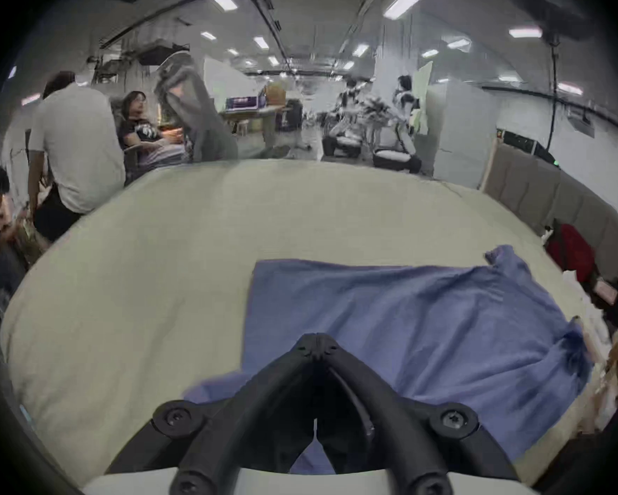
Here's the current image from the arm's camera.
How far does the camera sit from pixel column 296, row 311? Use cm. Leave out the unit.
23.4

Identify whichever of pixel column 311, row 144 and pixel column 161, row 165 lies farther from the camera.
pixel column 311, row 144

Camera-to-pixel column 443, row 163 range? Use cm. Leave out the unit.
244.5

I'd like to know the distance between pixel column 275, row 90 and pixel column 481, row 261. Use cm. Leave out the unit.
184.3

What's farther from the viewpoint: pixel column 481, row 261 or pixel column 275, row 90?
pixel column 275, row 90

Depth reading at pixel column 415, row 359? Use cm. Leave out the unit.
18.3

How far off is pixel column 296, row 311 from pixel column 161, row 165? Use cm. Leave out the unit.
128.8

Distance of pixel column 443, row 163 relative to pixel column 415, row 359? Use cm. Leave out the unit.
329.2

